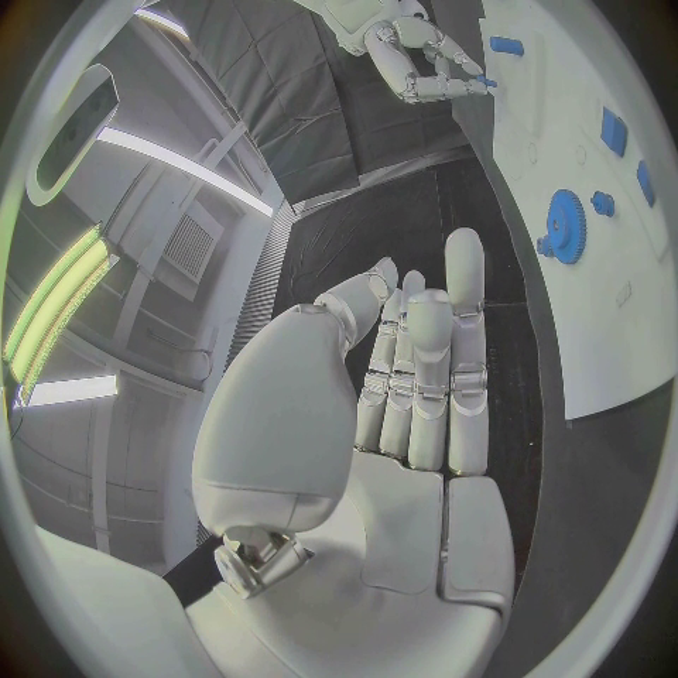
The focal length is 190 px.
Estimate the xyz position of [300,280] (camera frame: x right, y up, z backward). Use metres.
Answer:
(-0.246, 0.275, -1.069)

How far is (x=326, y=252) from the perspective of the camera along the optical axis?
1.031m

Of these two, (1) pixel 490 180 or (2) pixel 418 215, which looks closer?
(1) pixel 490 180

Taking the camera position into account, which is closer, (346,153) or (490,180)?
(490,180)

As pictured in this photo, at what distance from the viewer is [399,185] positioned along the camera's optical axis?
36.66 inches

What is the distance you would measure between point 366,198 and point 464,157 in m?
0.614

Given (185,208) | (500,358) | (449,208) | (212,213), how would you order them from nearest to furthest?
(500,358)
(449,208)
(185,208)
(212,213)

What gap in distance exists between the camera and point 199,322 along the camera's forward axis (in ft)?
4.668

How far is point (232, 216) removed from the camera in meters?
1.640

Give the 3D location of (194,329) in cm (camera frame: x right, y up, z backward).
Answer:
(-128.9, 7.1, -137.6)

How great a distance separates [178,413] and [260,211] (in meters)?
1.617

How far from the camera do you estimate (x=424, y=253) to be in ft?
2.438

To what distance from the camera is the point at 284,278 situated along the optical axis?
1147 millimetres

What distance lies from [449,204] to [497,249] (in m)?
0.288

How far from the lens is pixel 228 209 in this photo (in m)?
1.593

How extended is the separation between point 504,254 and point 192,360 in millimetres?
2098

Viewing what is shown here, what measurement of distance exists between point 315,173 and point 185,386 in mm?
1581

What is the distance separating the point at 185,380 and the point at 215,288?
69.2cm

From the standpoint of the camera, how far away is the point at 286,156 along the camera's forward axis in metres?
0.962

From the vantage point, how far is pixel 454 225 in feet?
2.316

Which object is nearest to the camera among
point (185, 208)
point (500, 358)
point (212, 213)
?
point (500, 358)

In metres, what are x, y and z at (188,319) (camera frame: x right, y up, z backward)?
(-1.332, 0.139, -1.344)
